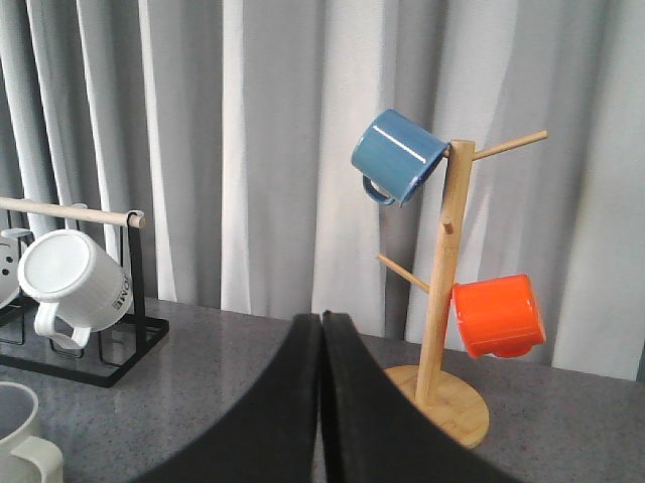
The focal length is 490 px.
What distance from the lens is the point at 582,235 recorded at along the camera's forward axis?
576mm

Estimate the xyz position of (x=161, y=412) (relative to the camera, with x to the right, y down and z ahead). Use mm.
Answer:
(-162, 188, 514)

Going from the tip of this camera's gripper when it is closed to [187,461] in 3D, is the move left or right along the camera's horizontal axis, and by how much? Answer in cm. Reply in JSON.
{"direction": "left", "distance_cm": 1.9}

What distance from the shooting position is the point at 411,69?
587 millimetres

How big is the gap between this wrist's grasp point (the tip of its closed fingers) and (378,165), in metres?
0.36

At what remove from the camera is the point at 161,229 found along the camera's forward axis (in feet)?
2.36

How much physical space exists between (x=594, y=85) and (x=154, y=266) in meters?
0.63

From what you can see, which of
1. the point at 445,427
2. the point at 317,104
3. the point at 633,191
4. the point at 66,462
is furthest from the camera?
the point at 317,104

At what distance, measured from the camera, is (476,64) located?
54.3 cm

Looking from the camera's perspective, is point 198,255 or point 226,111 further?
point 198,255

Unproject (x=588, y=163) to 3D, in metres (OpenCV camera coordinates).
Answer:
(0.301, -0.074, 0.560)

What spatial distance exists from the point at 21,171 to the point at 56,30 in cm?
22.0

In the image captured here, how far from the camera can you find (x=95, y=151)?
0.70m

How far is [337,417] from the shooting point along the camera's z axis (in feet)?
0.24

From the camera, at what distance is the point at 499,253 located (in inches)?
23.77

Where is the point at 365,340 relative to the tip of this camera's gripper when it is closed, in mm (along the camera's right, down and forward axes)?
(59, 117, 548)

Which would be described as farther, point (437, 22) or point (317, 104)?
point (317, 104)

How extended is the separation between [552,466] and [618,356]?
204 millimetres

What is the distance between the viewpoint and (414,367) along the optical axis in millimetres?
591

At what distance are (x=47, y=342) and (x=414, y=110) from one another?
0.52 metres

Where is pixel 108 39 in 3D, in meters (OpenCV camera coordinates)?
(-0.279, -0.252, 0.662)

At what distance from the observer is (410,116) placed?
60.3 cm

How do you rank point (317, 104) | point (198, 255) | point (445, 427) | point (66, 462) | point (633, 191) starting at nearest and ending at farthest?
point (66, 462) → point (445, 427) → point (633, 191) → point (317, 104) → point (198, 255)

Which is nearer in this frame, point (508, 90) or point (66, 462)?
point (66, 462)

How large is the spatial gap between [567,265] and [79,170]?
685 millimetres

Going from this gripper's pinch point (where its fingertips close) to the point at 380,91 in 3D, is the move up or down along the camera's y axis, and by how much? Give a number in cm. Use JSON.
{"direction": "up", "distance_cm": 19.3}

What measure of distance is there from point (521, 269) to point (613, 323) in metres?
0.12
